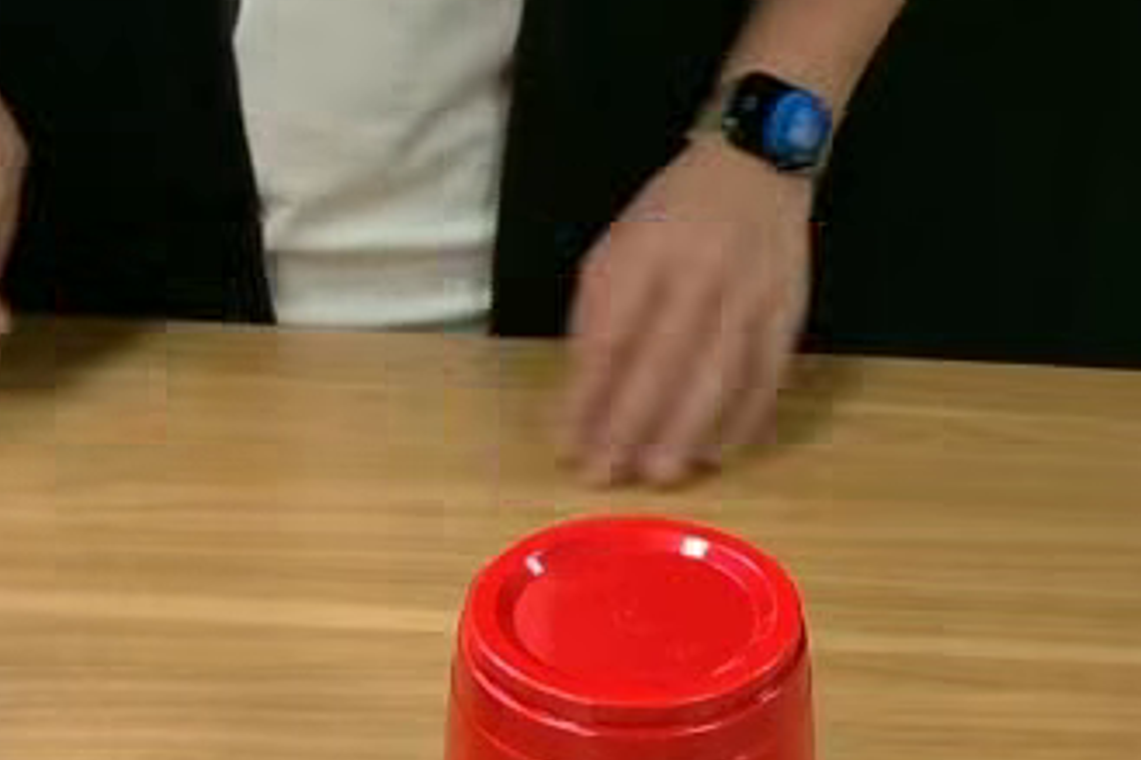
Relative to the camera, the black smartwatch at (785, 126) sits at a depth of 54.9 centimetres.
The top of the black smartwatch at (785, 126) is 13.0 centimetres above the table.
